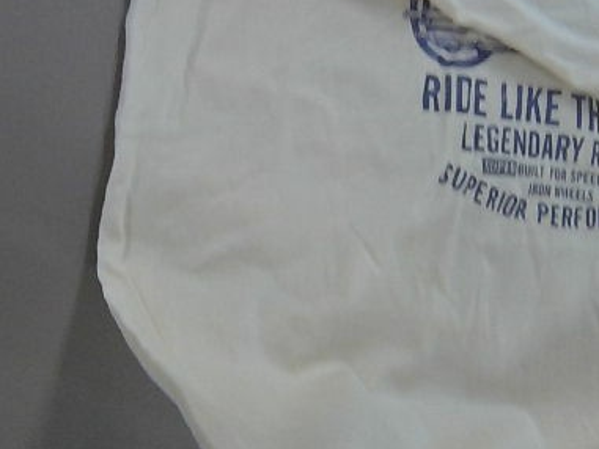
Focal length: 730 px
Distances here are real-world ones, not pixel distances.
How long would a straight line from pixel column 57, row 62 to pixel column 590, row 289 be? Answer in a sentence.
The estimated distance from pixel column 590, row 289 to pixel column 57, row 62 is 0.262 m.
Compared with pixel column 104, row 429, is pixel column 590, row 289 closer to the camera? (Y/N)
N
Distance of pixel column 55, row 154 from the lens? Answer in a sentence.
Seen from the camera, pixel column 55, row 154 lies at a depth of 0.275 m.
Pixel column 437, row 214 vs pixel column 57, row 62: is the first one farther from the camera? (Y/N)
Y
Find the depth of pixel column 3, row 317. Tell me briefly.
The depth at pixel column 3, row 317 is 0.270 m.
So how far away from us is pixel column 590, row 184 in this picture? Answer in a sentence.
The estimated depth of pixel column 590, row 184 from the camera is 0.358 m.
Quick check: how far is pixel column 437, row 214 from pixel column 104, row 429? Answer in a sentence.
Pixel column 437, row 214 and pixel column 104, row 429 sit about 0.167 m from each other.
